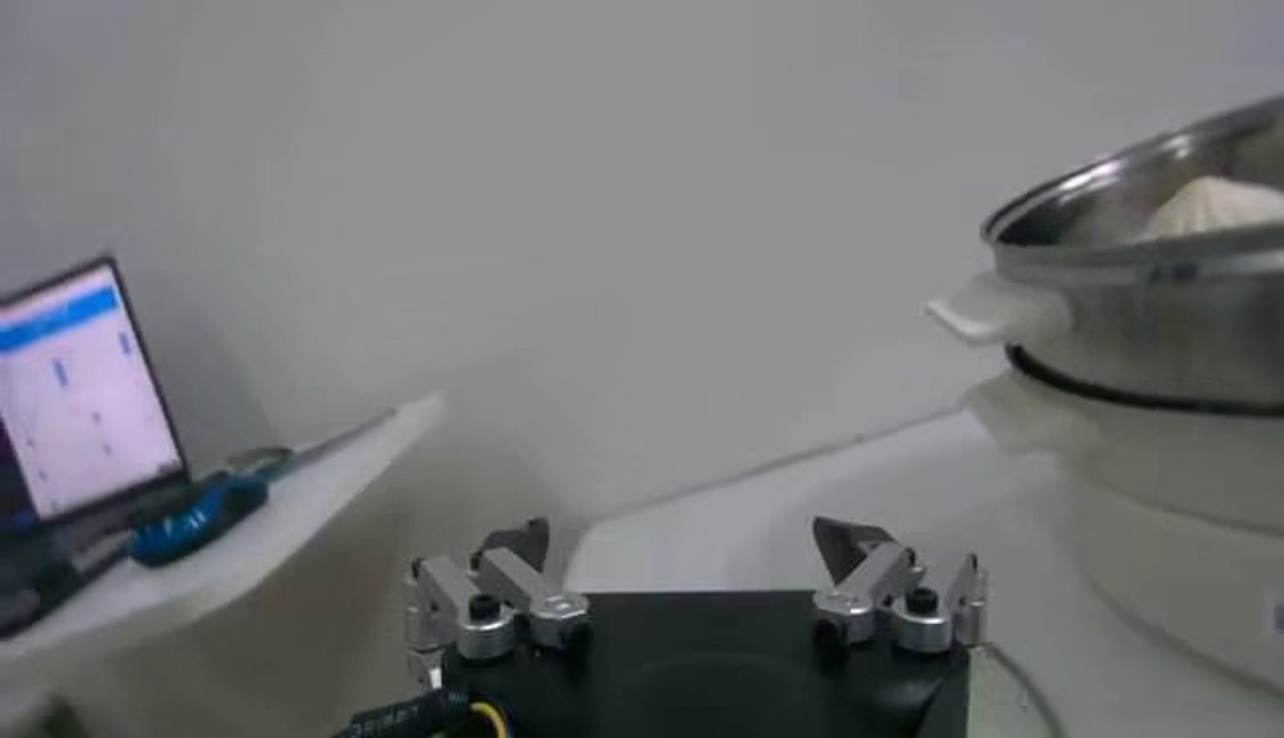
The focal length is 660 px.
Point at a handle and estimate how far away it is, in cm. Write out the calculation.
Location: (1000, 311)
Edges: (928, 314), (1066, 302)
Apparent span = √((1066 − 928)² + (314 − 302)²) = 139 px
Real span ≈ 7.2 cm
Depth = focal length × real span ÷ apparent span = 660 × 7.2 ÷ 139 = 34.2 cm
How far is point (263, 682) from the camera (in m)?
0.85
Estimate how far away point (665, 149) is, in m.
0.63
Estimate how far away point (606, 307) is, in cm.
67.5
